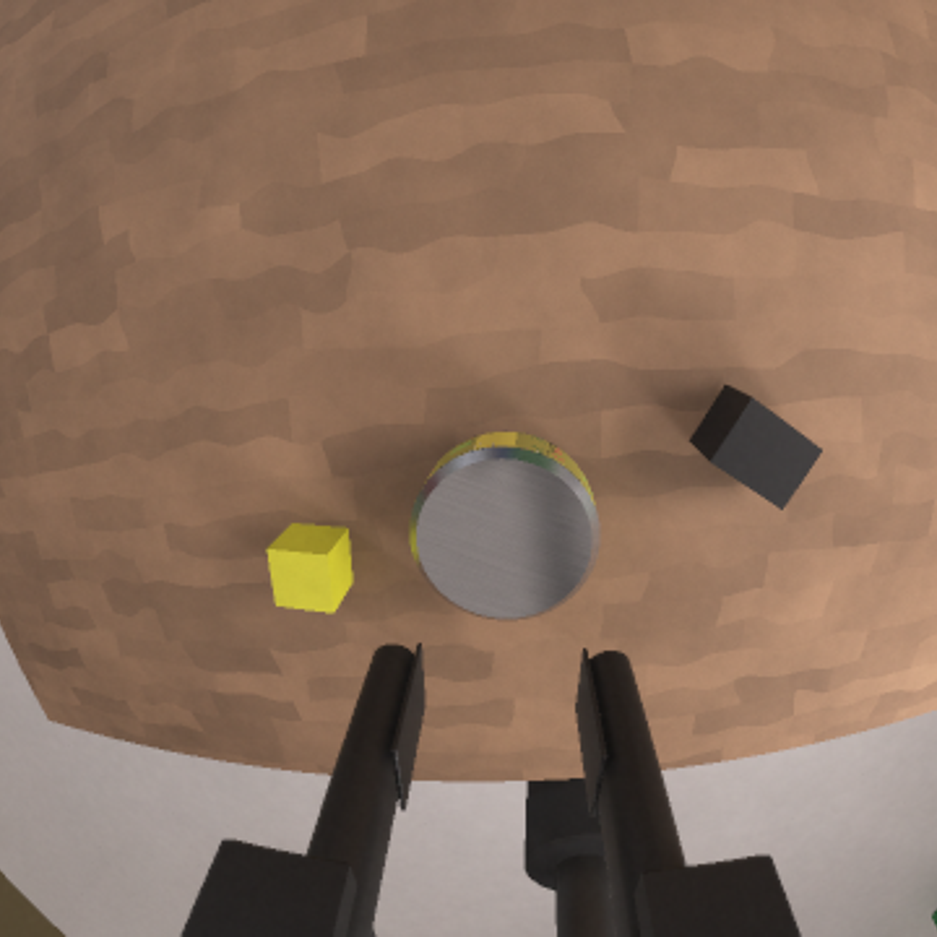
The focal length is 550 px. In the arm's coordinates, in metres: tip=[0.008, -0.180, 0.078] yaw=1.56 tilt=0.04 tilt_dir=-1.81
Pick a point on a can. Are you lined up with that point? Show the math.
Can: at (506, 527)
Where the gripper would land: (515, 521)
Error right in the image ~ -0.005 m
Error up in the image ~ -0.003 m
Image right, in the arm's axes = (cos(yaw), sin(yaw)) = (cos(1.56), sin(1.56)) = (0.011, 1.000)
Image up, in the arm's axes = (-sin(yaw), cos(yaw)) = (-1.000, 0.011)
Move = error right * image right + error up * image up = -0.005 * (0.011, 1.000) + (-0.003) * (-1.000, 0.011) = (0.003, -0.005) m
Goal = tip + move = (0.008, -0.180) + (0.003, -0.005) = (0.011, -0.185) m
Length of the move = sqrt(0.003**2 + (-0.005)**2) = 0.006 m
Lined up (within 0.02 m)? 0.006 < 0.02, so yes
